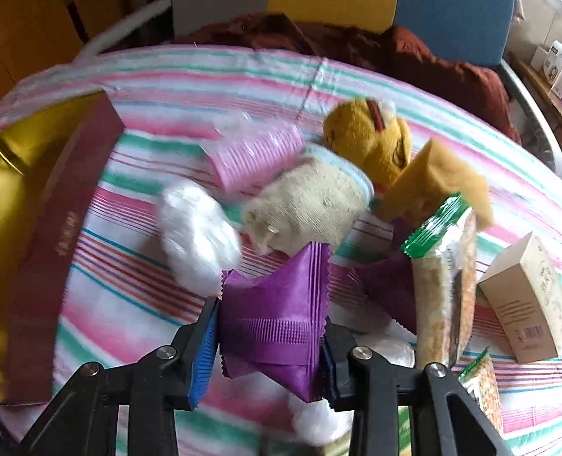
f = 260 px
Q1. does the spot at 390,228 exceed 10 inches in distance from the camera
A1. No

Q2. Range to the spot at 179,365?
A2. Approximately 2.6 inches

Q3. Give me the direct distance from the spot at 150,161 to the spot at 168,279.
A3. Approximately 4.5 inches

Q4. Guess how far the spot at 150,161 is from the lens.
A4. Approximately 8.2 inches

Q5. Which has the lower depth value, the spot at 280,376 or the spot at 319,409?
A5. The spot at 280,376

